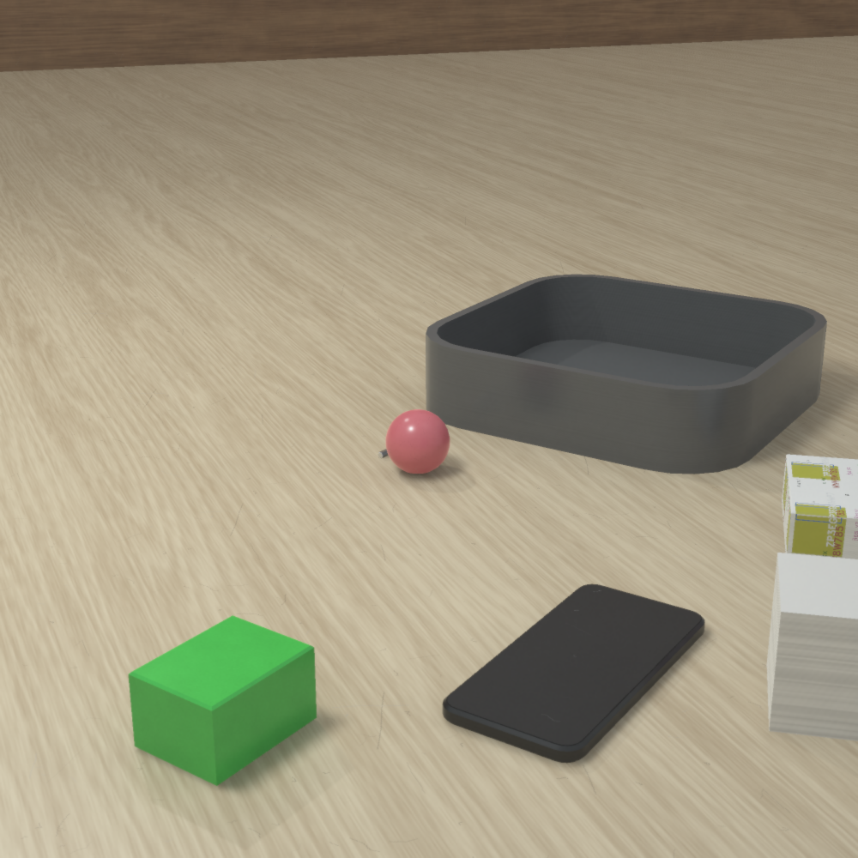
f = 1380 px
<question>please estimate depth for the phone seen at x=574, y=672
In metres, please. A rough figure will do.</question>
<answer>approx. 0.62 m</answer>
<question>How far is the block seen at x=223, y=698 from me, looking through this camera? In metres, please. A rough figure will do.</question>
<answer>approx. 0.54 m</answer>
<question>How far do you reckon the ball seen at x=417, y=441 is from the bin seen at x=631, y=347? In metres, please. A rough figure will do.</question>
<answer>approx. 0.32 m</answer>
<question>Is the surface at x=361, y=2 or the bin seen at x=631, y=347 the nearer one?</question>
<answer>the bin seen at x=631, y=347</answer>
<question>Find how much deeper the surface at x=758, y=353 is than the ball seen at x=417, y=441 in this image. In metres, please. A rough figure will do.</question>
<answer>approx. 0.21 m</answer>
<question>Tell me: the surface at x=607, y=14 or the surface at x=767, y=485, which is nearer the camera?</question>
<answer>the surface at x=767, y=485</answer>
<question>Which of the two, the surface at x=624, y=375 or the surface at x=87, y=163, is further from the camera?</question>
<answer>the surface at x=87, y=163</answer>
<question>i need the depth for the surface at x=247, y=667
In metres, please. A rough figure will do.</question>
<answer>approx. 0.57 m</answer>
